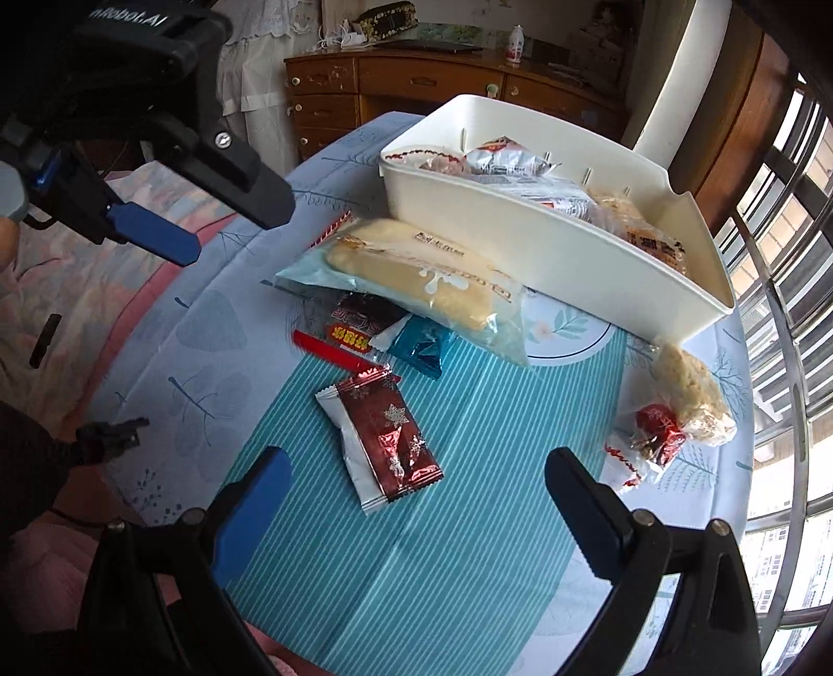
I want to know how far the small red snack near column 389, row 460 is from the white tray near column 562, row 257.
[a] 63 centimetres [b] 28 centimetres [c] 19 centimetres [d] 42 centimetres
[c] 19 centimetres
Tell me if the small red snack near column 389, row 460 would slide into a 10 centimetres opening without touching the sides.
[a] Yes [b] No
[a] Yes
